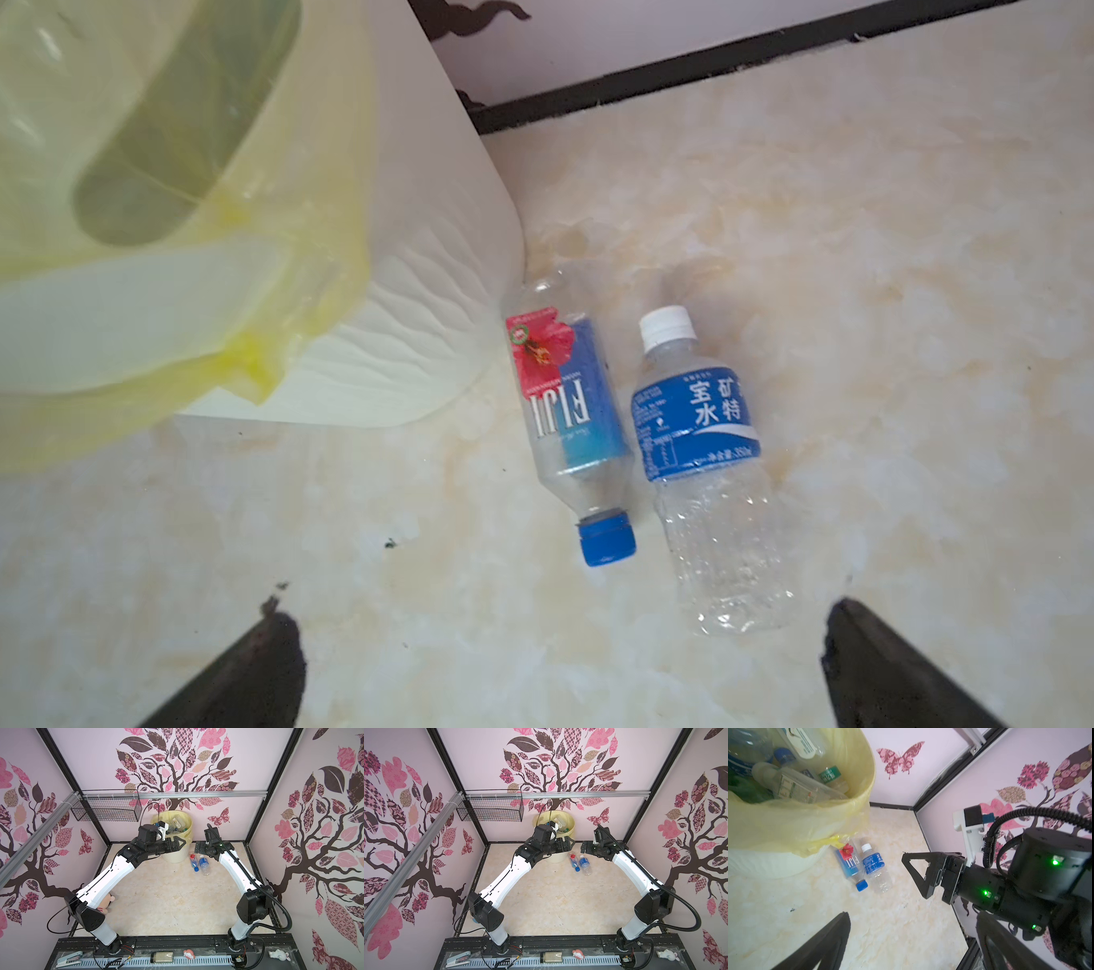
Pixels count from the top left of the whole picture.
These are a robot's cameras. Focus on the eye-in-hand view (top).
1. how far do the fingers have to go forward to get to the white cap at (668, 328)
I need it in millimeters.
Still 219 mm.
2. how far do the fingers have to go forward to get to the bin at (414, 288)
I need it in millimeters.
Still 178 mm.
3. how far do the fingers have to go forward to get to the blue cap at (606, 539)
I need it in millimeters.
Still 154 mm.
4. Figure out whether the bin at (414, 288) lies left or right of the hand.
From what I can see, left.
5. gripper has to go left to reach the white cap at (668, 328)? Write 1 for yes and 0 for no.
0
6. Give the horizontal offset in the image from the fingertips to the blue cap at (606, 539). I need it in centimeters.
Something like 2.8 cm right.
